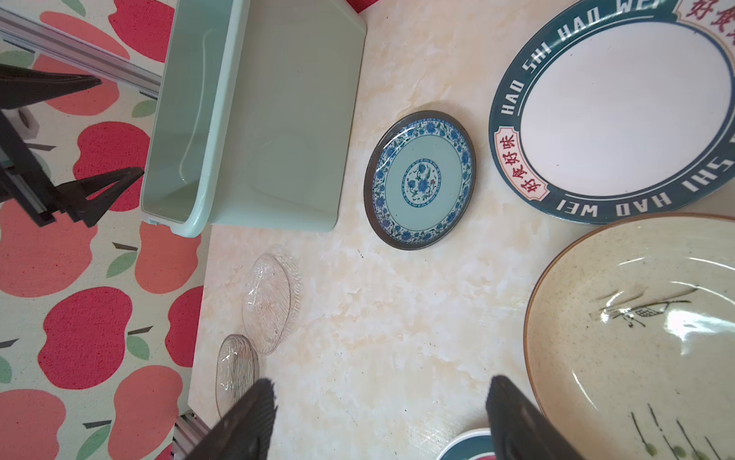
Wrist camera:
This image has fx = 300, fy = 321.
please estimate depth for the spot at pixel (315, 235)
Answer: 18.9 inches
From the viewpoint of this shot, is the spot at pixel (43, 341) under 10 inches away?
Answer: nope
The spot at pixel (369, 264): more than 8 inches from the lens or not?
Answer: yep
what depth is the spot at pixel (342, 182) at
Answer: 17.7 inches
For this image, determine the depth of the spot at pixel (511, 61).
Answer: 11.0 inches
